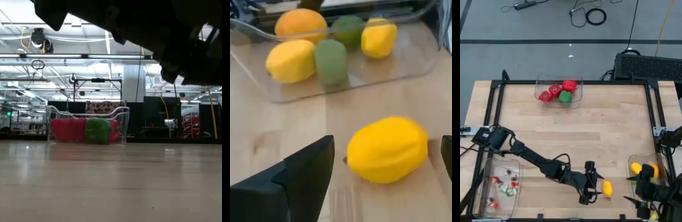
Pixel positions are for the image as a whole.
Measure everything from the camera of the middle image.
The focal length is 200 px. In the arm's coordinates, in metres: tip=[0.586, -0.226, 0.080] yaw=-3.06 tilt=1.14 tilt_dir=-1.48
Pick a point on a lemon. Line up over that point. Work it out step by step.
Lemon: pixel (388, 150)
Where the gripper would land: (387, 203)
Offset right in the image ≈ 0.002 m
Offset up in the image ≈ 0.024 m
Image right, in the arm's axes = (cos(yaw), sin(yaw)) = (cos(-3.06), sin(-3.06)) = (-0.997, -0.082)
Image up, in the arm's axes = (-sin(yaw), cos(yaw)) = (0.082, -0.997)
Move = offset right * image right + offset up * image up = 0.002 * (-0.997, -0.082) + 0.024 * (0.082, -0.997) = (0.000, -0.024) m
New position = tip + move = (0.586, -0.226) + (0.000, -0.024) = (0.586, -0.250) m
Length of the move = sqrt(0.000^2 + (-0.024)^2) = 0.024 m
Lined up before moving (within 0.02 m)? 0.024 >= 0.02, so no
